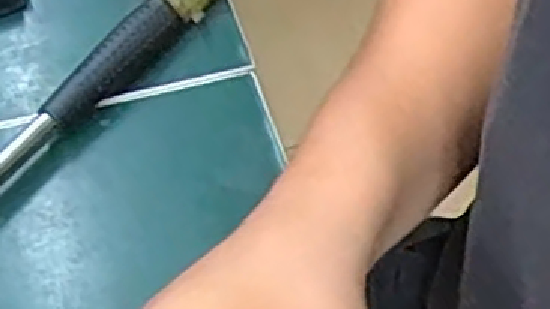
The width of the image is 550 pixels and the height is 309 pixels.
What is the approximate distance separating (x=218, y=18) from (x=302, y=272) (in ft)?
0.725

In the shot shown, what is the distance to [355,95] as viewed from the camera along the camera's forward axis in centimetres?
35.0

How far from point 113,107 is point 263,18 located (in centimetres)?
93.5

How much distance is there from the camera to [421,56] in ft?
1.174

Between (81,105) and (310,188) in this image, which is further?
(81,105)

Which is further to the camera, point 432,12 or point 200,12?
point 200,12

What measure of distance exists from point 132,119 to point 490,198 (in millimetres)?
202

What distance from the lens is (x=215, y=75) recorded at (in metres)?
0.460

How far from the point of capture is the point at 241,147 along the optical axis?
440 mm

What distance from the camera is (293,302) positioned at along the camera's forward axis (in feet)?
0.936

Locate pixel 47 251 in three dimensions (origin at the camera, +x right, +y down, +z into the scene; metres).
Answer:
(-0.105, 0.045, 0.403)

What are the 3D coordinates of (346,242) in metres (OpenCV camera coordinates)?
(0.024, 0.029, 0.301)

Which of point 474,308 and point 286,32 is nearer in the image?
point 474,308

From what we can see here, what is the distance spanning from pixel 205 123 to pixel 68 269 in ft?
0.335

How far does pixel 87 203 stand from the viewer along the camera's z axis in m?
0.420

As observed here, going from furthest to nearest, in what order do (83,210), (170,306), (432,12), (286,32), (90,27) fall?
(286,32) → (90,27) → (83,210) → (432,12) → (170,306)

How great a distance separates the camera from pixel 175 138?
0.444 metres

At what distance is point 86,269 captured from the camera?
39.9cm

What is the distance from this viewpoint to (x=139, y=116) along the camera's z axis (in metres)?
0.449

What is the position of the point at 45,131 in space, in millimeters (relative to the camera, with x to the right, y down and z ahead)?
(-111, -11, 422)

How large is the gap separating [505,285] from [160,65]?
219 millimetres

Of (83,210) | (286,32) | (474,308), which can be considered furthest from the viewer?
(286,32)
